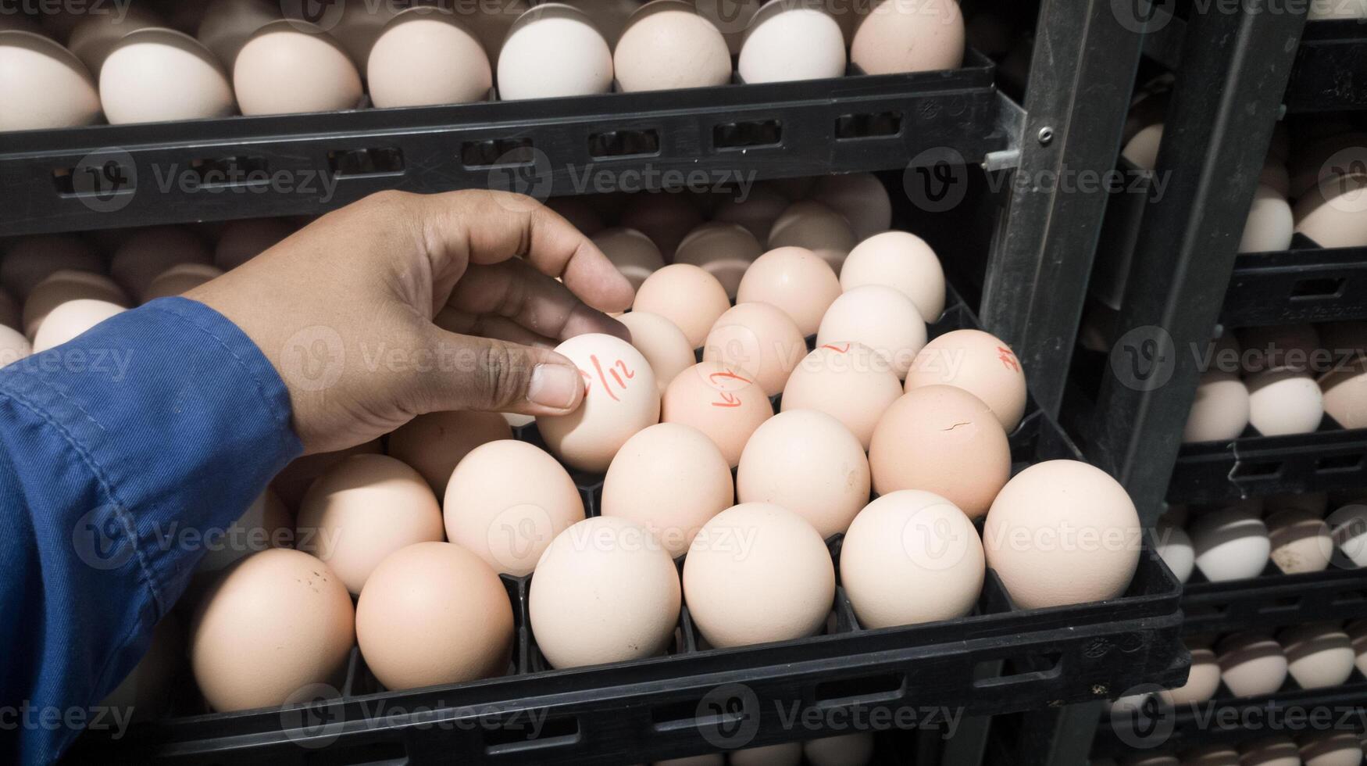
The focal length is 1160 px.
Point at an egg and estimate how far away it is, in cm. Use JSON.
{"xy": [275, 632], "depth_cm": 30.7}
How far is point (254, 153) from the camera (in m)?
0.35
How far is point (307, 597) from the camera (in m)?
0.31
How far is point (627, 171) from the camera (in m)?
0.37
